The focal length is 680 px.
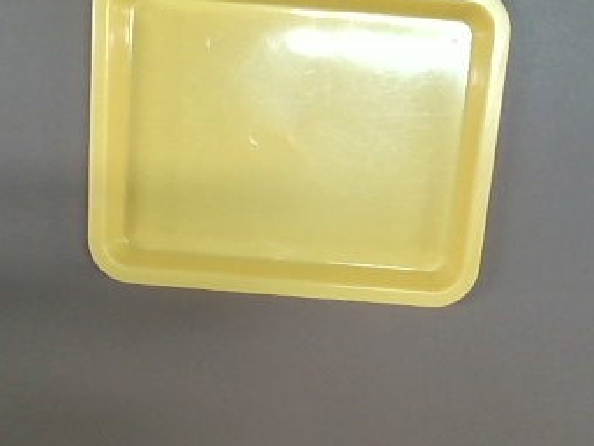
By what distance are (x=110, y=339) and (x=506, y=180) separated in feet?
1.25

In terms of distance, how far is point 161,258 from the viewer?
1.966 feet

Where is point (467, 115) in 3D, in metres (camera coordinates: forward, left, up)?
(0.574, -0.143, 0.090)

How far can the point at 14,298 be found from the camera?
617 millimetres

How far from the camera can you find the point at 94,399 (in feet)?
2.07

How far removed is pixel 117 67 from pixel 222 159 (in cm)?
11.5

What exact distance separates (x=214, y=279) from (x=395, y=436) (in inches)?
8.91

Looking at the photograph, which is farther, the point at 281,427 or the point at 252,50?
the point at 281,427

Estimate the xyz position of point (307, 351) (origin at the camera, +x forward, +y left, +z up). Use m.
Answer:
(0.618, -0.010, -0.117)

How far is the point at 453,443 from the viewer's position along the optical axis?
0.63 metres

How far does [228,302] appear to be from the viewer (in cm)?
61.2

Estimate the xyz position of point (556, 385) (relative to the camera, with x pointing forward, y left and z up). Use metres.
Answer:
(0.618, -0.236, -0.148)

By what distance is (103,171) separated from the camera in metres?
0.57

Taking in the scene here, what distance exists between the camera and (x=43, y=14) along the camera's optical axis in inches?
22.57

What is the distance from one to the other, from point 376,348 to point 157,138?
0.881 feet

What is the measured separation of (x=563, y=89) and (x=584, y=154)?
0.06m

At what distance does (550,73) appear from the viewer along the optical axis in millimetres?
570

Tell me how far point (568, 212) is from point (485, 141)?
4.12 inches

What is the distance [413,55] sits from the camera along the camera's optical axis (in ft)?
1.88

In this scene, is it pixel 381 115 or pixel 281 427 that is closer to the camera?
pixel 381 115
